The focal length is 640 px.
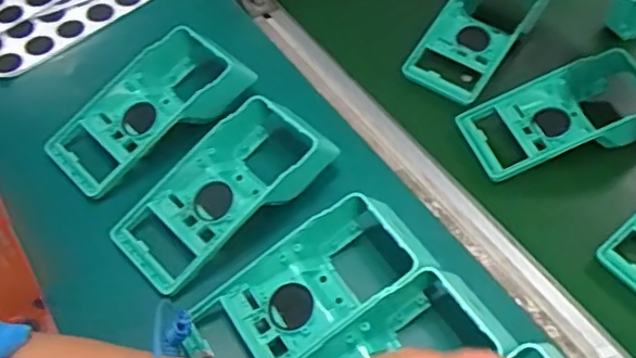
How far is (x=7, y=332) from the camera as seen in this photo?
374mm

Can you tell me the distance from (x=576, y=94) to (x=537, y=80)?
5.1cm

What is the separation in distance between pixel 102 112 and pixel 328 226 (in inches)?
9.75

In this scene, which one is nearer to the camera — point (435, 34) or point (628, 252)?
point (628, 252)

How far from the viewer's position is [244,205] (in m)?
0.52

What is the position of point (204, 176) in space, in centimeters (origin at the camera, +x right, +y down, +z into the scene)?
(-9.8, -0.2, 55.3)

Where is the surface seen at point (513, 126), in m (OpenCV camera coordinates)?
(0.182, -0.049, 0.596)

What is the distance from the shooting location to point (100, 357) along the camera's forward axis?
1.223ft

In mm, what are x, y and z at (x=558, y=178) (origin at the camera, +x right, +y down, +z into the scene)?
(218, 0, 583)

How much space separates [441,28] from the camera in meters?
0.68

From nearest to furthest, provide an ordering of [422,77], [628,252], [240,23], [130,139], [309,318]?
[309,318] → [628,252] → [130,139] → [422,77] → [240,23]

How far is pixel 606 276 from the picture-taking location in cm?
51.8

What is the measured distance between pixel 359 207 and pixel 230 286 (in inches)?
4.76

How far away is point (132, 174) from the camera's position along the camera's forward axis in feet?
1.90

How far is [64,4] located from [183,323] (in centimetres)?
46.1

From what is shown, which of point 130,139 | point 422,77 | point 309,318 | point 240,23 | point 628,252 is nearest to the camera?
point 309,318

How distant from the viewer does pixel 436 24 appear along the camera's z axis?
0.67m

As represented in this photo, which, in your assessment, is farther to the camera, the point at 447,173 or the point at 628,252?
the point at 447,173

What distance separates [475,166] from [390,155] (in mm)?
79

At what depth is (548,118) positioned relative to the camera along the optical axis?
2.002 feet

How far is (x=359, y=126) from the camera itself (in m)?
0.62

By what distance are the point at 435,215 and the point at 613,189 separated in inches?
6.75
